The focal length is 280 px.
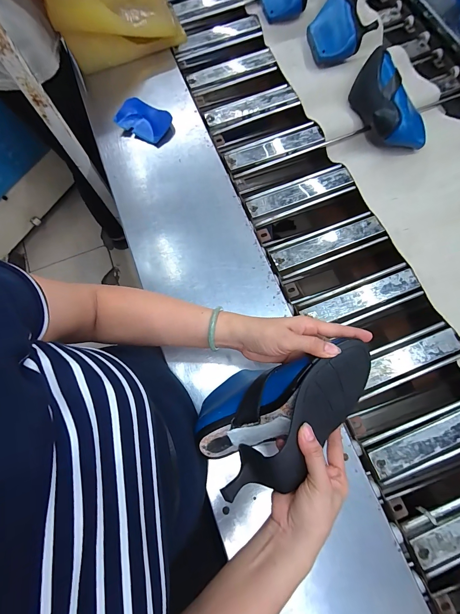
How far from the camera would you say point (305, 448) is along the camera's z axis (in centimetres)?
30.3

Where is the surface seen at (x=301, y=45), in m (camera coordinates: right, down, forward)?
(0.192, -0.697, 0.756)

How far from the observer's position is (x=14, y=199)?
1.28 meters

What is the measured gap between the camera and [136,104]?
0.64 metres

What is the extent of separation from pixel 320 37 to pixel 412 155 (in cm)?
41.4

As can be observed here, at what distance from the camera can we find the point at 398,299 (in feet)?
1.82

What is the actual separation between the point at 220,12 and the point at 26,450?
1.18 m

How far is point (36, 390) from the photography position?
18.6 centimetres

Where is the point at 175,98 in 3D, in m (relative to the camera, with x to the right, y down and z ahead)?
(-0.128, -0.491, 0.667)

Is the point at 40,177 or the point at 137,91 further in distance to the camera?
the point at 40,177

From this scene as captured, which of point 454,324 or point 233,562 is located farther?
point 454,324

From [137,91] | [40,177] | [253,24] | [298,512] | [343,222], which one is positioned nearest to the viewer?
[298,512]

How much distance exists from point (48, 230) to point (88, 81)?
2.903 feet

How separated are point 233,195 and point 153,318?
34.3 cm

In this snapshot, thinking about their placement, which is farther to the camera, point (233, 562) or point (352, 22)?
point (352, 22)

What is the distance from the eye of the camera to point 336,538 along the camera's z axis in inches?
16.86

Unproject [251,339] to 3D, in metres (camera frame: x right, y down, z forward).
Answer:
(0.025, 0.039, 0.335)

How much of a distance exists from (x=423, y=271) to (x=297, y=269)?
0.25 m

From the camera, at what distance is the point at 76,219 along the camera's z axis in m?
1.37

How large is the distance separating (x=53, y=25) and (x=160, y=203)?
0.46 metres

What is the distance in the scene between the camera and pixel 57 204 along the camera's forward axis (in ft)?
4.36

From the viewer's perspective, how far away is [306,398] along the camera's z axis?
315 mm

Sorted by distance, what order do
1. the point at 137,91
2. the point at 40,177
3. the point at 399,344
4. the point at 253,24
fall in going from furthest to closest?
the point at 40,177 > the point at 253,24 > the point at 137,91 > the point at 399,344
